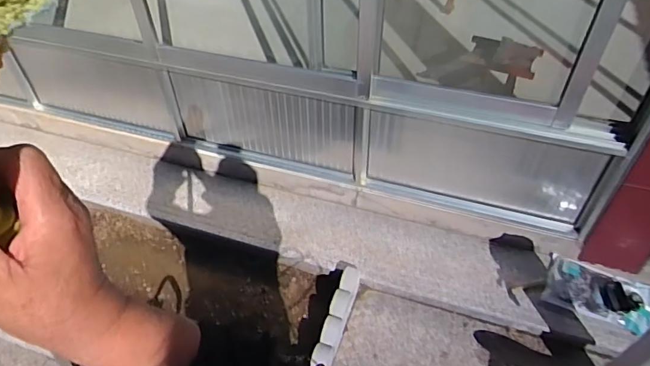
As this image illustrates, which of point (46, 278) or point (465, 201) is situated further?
point (465, 201)

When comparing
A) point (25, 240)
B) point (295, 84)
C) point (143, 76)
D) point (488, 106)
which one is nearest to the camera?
point (25, 240)

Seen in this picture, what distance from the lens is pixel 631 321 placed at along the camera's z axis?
138.4cm

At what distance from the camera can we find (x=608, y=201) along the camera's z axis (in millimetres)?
1459

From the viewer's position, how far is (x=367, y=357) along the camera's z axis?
146.8cm

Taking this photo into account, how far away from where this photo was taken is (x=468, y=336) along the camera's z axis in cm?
149.9

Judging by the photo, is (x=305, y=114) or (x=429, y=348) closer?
(x=429, y=348)

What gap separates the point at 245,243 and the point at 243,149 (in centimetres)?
38.2

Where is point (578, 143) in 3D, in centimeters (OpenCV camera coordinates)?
(70.3, -10.9, 131.2)

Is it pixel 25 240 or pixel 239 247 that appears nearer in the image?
pixel 25 240

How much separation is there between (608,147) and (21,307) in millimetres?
1393

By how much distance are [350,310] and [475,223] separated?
1.745 ft

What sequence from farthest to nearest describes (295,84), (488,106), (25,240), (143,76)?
1. (143,76)
2. (295,84)
3. (488,106)
4. (25,240)

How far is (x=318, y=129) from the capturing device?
166.7 cm

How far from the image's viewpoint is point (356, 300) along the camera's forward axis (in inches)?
63.87

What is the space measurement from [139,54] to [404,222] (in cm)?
114.0

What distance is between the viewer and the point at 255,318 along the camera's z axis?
1.58 meters

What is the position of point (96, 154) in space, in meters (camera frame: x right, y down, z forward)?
(-0.996, -0.125, 2.028)

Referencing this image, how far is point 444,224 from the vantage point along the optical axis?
1.70 meters

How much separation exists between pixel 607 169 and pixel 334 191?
89.3 cm

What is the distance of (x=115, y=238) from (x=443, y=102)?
132.1cm

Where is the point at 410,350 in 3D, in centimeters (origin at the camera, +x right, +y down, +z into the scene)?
(27.0, 52.6, 146.9)

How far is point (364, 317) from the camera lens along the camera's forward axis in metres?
1.56
